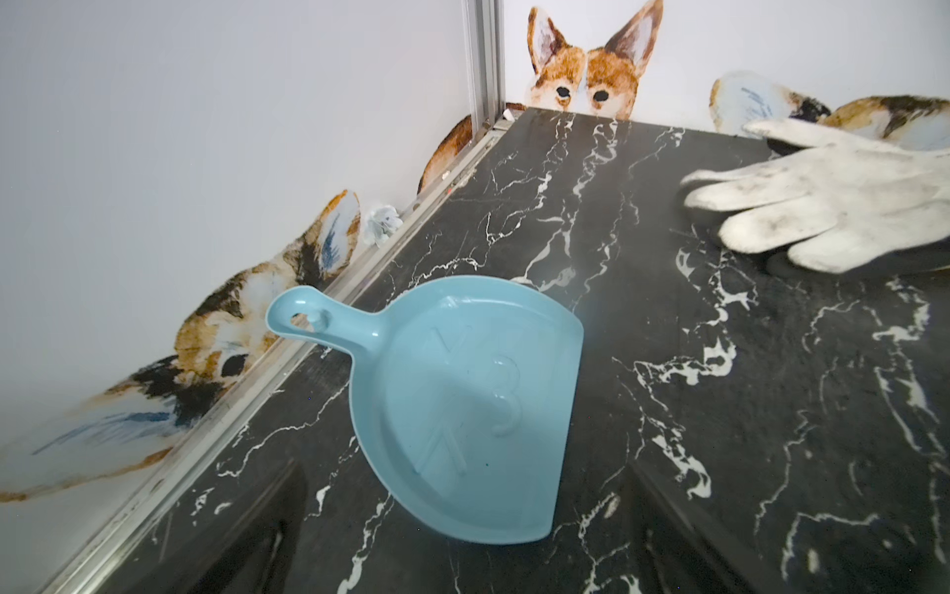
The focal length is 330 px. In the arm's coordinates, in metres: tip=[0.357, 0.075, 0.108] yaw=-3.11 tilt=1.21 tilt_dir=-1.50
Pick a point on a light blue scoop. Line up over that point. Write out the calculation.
Light blue scoop: at (463, 401)
Going straight down, the gripper lands at: (487, 533)
Offset right in the picture ≈ -0.012 m
Offset up in the picture ≈ 0.064 m
Picture right, in the arm's axes = (cos(yaw), sin(yaw)) = (cos(-3.11), sin(-3.11)) = (-1.000, -0.032)
Picture up, in the arm's axes = (-sin(yaw), cos(yaw)) = (0.032, -1.000)
Move = offset right × picture right + offset up × picture up = -0.012 × (-1.000, -0.032) + 0.064 × (0.032, -1.000) = (0.014, -0.064) m
New position = tip + move = (0.357, 0.075) + (0.014, -0.064) = (0.371, 0.011) m
Distance to move = √(0.014² + (-0.064)²) = 0.066 m
Lined up before moving (within 0.02 m)? 0.066 ≥ 0.02, so no
